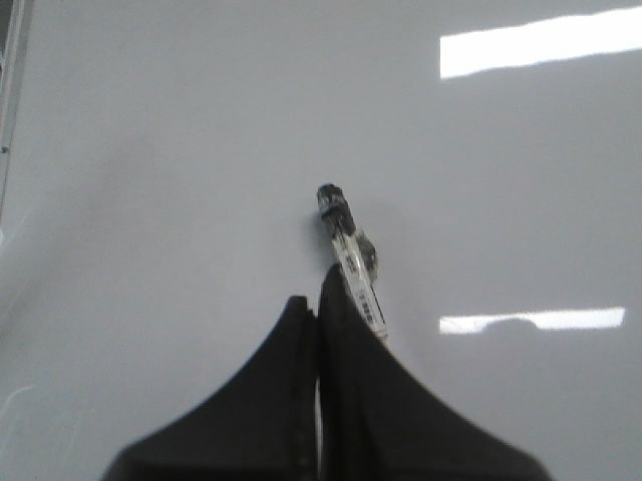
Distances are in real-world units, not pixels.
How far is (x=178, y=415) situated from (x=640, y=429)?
0.307 metres

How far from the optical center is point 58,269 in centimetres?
40.5

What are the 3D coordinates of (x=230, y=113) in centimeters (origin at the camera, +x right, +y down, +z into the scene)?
(-7.8, -8.9, 41.8)

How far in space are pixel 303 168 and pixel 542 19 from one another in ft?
0.728

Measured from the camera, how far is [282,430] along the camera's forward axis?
6.4 centimetres

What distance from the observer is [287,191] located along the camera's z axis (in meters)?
0.391

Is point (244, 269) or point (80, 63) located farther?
point (80, 63)

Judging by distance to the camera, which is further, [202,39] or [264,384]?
[202,39]

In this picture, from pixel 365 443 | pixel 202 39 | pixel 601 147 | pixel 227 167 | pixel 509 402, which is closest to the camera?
pixel 365 443

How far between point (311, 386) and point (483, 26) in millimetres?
385

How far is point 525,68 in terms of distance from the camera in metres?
0.383

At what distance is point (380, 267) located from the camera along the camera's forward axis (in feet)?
1.192

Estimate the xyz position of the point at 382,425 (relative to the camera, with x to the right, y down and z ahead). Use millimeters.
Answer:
(8, 28, 66)

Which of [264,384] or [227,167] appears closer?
[264,384]

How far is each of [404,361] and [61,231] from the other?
298mm

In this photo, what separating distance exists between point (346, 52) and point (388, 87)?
49mm

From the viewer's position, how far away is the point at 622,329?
0.326 meters

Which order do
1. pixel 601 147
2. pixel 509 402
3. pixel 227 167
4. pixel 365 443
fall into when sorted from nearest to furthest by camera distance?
pixel 365 443, pixel 509 402, pixel 601 147, pixel 227 167

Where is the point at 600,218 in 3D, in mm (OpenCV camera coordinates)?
(194, 0, 346)

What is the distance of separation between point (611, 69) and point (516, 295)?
0.612 ft

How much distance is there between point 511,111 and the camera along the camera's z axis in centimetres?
37.6

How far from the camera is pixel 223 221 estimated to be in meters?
0.393

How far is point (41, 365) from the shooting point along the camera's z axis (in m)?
0.384
